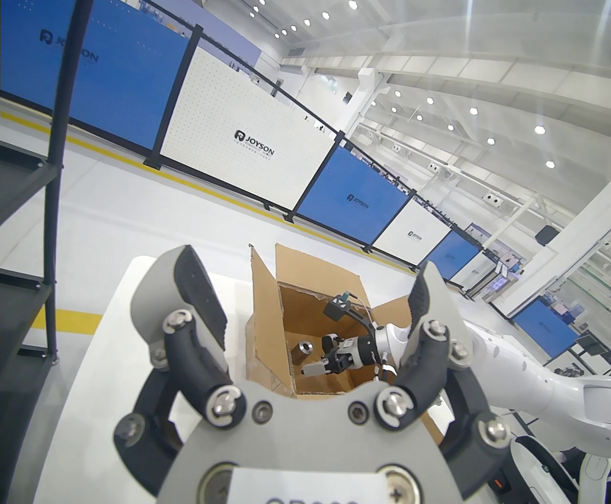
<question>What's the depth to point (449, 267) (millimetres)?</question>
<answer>4718</answer>
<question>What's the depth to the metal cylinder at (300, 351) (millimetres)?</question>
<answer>530</answer>
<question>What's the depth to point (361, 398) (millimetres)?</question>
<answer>63</answer>
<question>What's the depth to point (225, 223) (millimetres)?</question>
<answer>2005</answer>
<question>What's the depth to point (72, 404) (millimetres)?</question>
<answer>289</answer>
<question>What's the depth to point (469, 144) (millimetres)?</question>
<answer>6136</answer>
